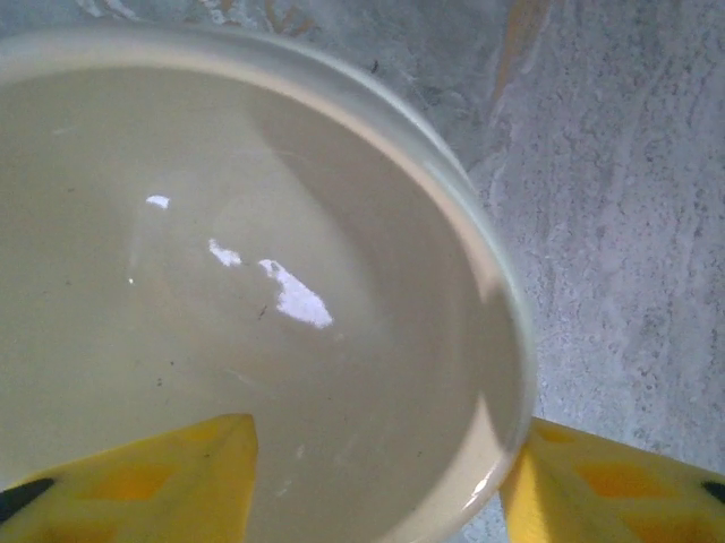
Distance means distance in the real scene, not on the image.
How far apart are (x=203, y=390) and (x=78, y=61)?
0.328 feet

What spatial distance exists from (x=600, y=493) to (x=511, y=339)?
2.7 centimetres

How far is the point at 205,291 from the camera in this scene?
138mm

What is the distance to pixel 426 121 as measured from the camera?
13.3 centimetres

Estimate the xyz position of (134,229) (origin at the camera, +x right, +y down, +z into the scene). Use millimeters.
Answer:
(-66, -12, 126)

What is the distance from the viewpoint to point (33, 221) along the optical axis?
104 mm

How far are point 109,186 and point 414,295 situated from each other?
0.08 metres

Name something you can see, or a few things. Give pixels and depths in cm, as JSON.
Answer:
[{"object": "bowl", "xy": [228, 260], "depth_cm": 13.7}, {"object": "tabletop", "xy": [634, 226], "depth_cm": 15.0}]

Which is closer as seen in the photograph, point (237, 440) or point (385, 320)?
point (237, 440)

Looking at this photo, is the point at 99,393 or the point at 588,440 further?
the point at 99,393

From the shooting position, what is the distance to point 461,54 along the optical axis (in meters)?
0.13

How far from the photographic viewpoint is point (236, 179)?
124 mm

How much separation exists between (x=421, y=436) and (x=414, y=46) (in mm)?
106

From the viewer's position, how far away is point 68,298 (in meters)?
0.12

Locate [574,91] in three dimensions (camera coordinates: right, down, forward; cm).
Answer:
(6.1, -5.4, 13.0)

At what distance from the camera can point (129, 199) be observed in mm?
120

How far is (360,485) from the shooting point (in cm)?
11.3

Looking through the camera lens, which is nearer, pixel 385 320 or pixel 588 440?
pixel 588 440
